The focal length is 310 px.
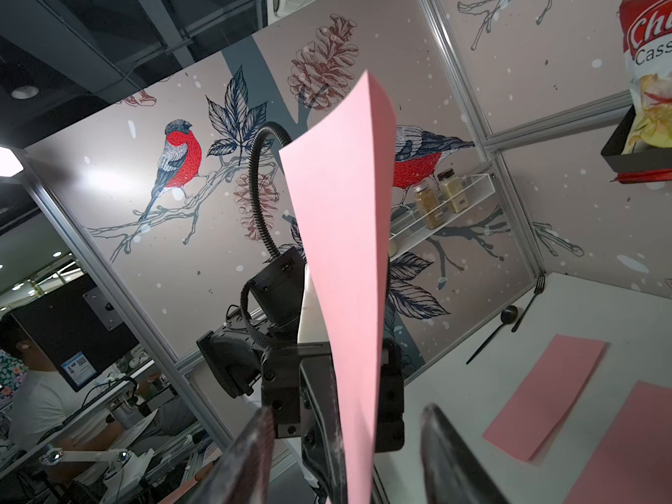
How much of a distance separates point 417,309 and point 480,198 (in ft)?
1.155

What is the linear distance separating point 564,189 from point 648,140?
0.387 m

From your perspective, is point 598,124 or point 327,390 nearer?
point 327,390

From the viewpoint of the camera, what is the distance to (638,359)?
57.8 cm

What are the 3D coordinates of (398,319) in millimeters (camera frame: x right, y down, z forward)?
(191, 190, 936)

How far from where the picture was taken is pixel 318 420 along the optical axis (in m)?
0.180

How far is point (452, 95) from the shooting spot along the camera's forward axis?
0.874 meters

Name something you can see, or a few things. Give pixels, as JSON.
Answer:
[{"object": "paper", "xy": [344, 257]}]

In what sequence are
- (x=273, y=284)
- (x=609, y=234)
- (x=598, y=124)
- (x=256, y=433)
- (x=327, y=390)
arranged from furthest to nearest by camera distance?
(x=609, y=234) → (x=598, y=124) → (x=273, y=284) → (x=327, y=390) → (x=256, y=433)

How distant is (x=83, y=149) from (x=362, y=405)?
87.2 centimetres

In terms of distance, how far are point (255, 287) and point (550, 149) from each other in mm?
807

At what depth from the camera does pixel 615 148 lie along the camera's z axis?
47.6 cm

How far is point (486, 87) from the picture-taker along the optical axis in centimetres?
81.4

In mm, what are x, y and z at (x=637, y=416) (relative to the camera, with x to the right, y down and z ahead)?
(498, 254, 505)

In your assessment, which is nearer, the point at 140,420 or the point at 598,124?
the point at 598,124

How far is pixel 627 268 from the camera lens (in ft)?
2.397

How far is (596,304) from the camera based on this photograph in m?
0.734

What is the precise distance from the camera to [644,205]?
2.069ft
